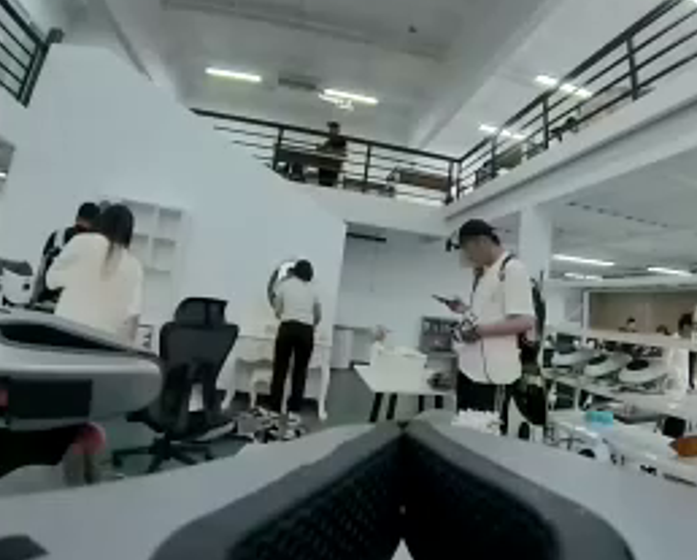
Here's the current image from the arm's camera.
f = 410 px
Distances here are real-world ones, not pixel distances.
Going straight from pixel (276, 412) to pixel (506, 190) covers 3.4 meters.
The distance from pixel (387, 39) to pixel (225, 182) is 4.3 meters.
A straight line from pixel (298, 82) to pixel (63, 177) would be 5.6 meters long.
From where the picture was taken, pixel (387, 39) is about 6.4 meters away.
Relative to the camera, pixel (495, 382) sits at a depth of 2.1 meters.
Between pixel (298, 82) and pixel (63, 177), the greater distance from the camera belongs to pixel (298, 82).
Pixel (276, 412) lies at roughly 4.1 meters from the camera.
